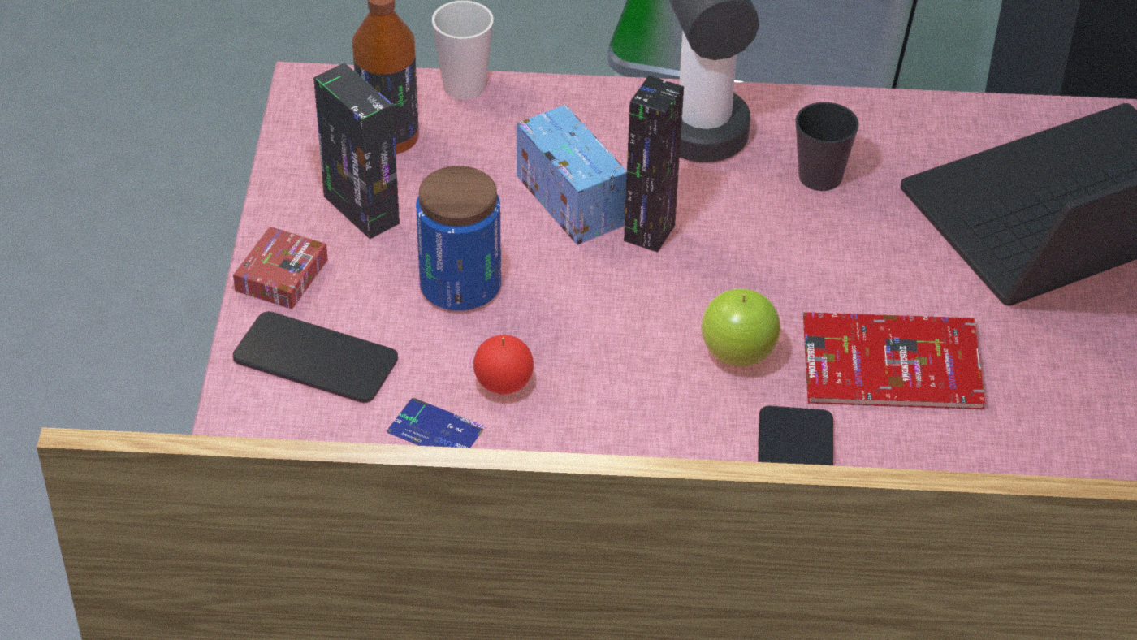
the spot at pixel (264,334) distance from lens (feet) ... 7.7
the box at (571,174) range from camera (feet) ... 8.0
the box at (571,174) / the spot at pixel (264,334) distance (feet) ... 1.2
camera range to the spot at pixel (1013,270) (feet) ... 8.0
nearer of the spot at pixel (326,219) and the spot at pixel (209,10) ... spot at pixel (326,219)
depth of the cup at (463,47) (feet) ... 8.4
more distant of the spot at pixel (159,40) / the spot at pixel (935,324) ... spot at pixel (159,40)
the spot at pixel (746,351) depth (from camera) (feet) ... 7.5
